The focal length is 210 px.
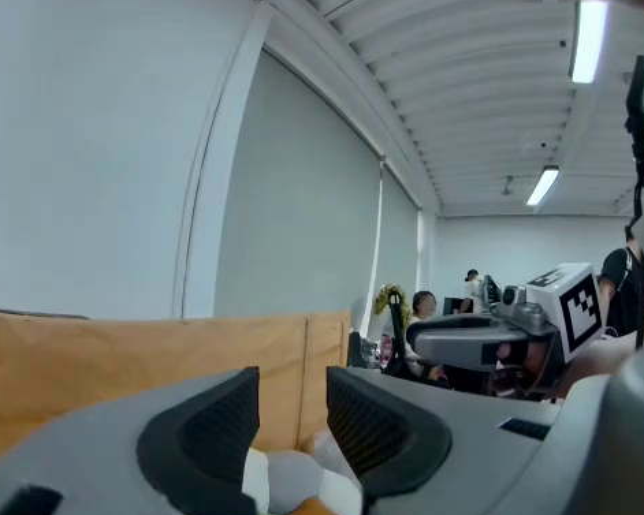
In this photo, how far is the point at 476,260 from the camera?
3.537 meters

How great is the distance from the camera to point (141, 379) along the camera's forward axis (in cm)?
35.5

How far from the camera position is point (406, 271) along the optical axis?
2.907 m

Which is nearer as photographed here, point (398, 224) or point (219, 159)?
point (219, 159)

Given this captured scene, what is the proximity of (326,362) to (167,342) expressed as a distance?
2.594 ft

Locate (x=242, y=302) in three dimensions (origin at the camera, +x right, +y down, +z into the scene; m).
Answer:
(-0.359, 0.207, 0.880)

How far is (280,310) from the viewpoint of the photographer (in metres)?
1.072

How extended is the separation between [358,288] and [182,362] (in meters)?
1.496

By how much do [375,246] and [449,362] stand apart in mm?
1938

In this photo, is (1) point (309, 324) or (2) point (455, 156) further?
(2) point (455, 156)

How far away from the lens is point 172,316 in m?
0.488

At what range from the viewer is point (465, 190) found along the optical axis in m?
3.176

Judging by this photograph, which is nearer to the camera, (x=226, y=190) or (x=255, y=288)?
(x=226, y=190)

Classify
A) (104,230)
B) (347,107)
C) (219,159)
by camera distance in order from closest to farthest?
1. (104,230)
2. (219,159)
3. (347,107)

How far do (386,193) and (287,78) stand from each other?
5.174 feet

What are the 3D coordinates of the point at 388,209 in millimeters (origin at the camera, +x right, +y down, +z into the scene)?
(778, -553, 2350)

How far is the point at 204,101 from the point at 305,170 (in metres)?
0.734

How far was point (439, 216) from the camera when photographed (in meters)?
3.985

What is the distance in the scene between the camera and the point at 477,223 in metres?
3.648

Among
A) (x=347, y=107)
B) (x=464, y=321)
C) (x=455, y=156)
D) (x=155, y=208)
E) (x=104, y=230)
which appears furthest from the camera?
(x=455, y=156)

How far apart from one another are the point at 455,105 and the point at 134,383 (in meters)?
2.803

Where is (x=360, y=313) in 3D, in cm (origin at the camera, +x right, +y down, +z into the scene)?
(34.9, 49.8, 181.2)

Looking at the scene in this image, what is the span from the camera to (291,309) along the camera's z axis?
113.6 cm
